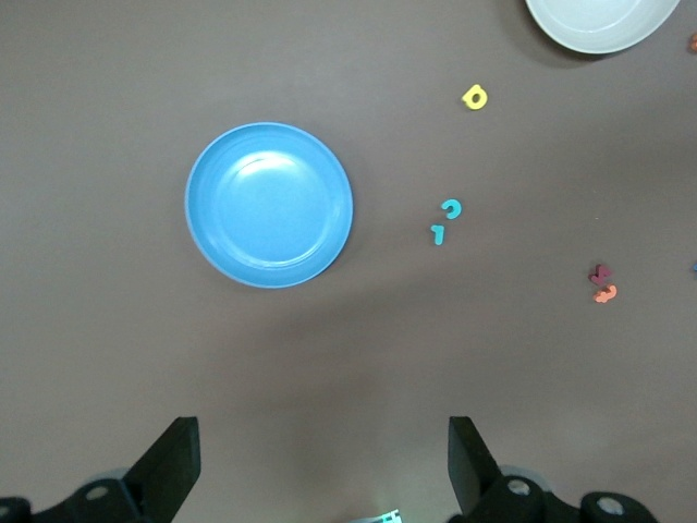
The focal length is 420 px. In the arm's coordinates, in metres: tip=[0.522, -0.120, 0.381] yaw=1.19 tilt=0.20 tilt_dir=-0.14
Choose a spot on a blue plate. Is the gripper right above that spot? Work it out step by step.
Blue plate: at (269, 202)
Going straight down, the gripper lands at: (328, 232)
Offset right in the picture ≈ -0.072 m
Offset up in the picture ≈ 0.039 m
Picture right, in the arm's axes = (cos(yaw), sin(yaw)) = (cos(1.19), sin(1.19)) = (0.372, 0.928)
Picture up, in the arm's axes = (-sin(yaw), cos(yaw)) = (-0.928, 0.372)
Move = offset right * picture right + offset up * picture up = -0.072 * (0.372, 0.928) + 0.039 * (-0.928, 0.372) = (-0.063, -0.052) m
Goal = tip + move = (0.522, -0.120) + (-0.063, -0.052) = (0.459, -0.172) m
Distance to move = sqrt((-0.063)^2 + (-0.052)^2) = 0.082 m
Lined up (within 0.02 m)? 0.082 >= 0.02, so no
